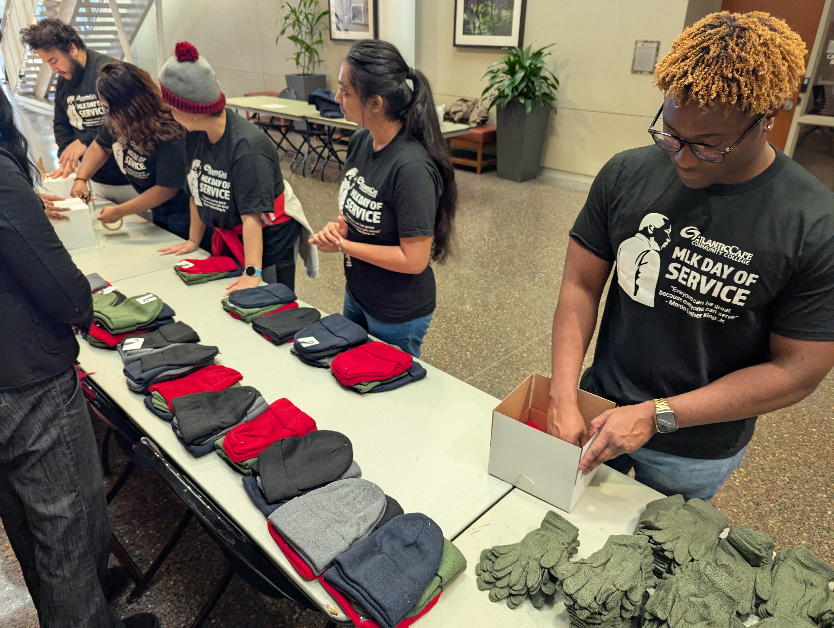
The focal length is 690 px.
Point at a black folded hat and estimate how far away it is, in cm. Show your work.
Position in the image: (303, 464)
Edges: (260, 481), (352, 444)
Apparent size = √((352 − 260)² + (481 − 444)²) = 99 px
Actual size ≈ 19.2 cm
Distance = focal length × actual size / apparent size = 690 × 19.2 / 99 = 133.8 cm
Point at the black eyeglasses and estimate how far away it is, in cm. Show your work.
Position in the image: (695, 146)
Edges: (651, 138), (737, 145)
Apparent size = √((737 − 651)² + (145 − 138)²) = 86 px
Actual size ≈ 13.6 cm
Distance = focal length × actual size / apparent size = 690 × 13.6 / 86 = 109.1 cm
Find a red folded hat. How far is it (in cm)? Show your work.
Position in the image: (267, 430)
Edges: (223, 450), (305, 414)
Apparent size = √((305 − 223)² + (450 − 414)²) = 90 px
Actual size ≈ 18.6 cm
Distance = focal length × actual size / apparent size = 690 × 18.6 / 90 = 142.6 cm
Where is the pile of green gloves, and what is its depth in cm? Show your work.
Position in the image: (528, 563)
Edges: (489, 591), (577, 528)
Apparent size = √((577 − 489)² + (591 − 528)²) = 108 px
Actual size ≈ 18.2 cm
Distance = focal length × actual size / apparent size = 690 × 18.2 / 108 = 116.3 cm
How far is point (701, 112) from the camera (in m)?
1.046
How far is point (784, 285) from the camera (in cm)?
110.3
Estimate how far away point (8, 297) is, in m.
1.233
